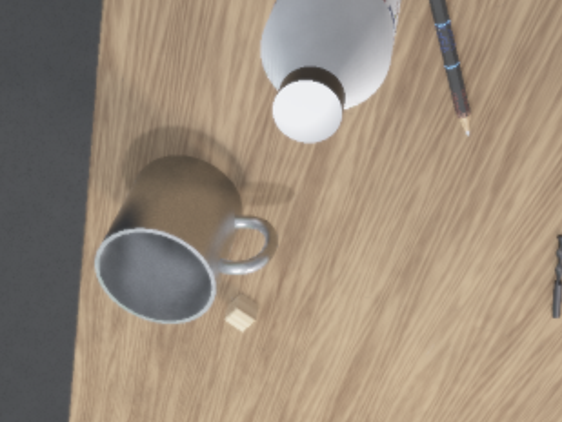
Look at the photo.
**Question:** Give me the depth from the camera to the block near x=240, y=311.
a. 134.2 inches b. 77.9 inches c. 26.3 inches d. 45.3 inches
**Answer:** c. 26.3 inches

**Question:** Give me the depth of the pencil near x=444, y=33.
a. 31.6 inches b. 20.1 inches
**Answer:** b. 20.1 inches

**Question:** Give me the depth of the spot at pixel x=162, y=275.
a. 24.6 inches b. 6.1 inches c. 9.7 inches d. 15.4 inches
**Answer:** a. 24.6 inches

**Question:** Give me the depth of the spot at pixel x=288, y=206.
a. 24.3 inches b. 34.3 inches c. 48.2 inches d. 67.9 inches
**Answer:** a. 24.3 inches

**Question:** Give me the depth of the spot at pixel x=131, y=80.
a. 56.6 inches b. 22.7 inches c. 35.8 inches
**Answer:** b. 22.7 inches

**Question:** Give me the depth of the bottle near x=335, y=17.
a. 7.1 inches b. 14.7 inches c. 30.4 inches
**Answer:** b. 14.7 inches

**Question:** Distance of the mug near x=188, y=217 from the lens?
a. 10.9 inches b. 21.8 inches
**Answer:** b. 21.8 inches

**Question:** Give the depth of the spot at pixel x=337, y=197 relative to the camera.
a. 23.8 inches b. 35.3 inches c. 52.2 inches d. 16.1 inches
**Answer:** a. 23.8 inches

